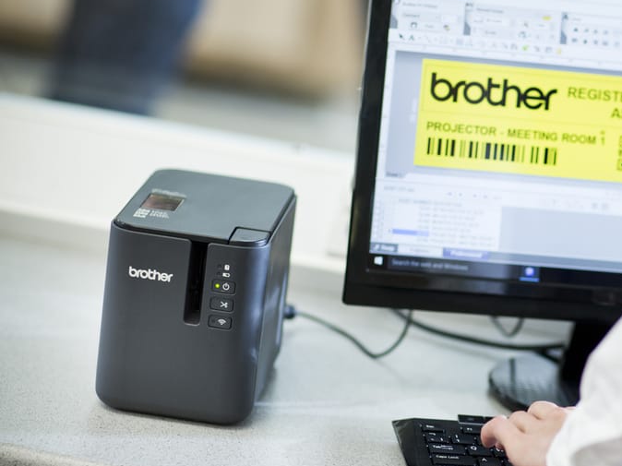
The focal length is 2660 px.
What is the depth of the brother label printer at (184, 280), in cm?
202.5
